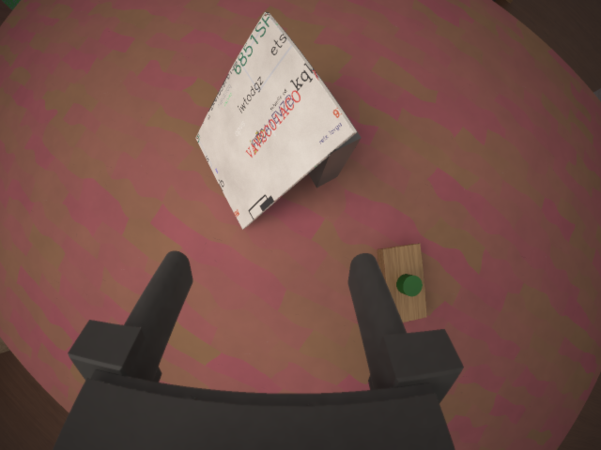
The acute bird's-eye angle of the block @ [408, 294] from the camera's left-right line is 83 deg.
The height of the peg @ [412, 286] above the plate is 2.3 centimetres.
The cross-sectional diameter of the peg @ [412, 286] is 2.4 centimetres.
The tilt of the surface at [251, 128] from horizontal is 53 deg.
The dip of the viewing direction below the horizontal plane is 85 deg.
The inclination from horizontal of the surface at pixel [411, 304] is 0 deg.
